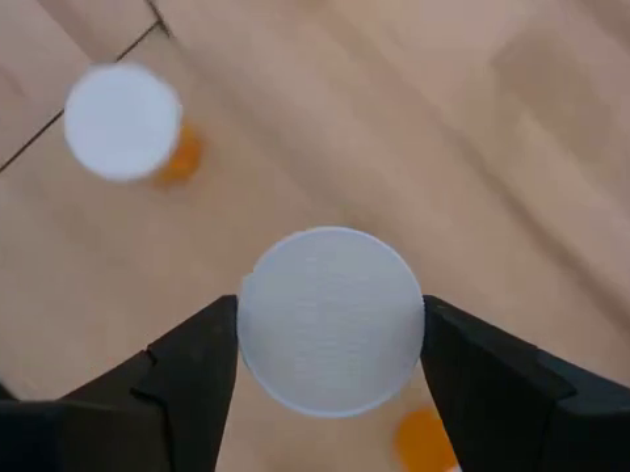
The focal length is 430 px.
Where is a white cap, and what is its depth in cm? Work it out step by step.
Location: (121, 105)
Opposite edges: (122, 63), (122, 180)
Size in the image = 180 - 63 = 117 px
Real size ≈ 4.6 cm
Distance from the camera = focal length · real size / size in the image = 430 · 4.6 / 117 = 16.9 cm
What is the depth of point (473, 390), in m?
0.078
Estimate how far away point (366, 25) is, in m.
0.273
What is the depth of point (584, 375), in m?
0.065
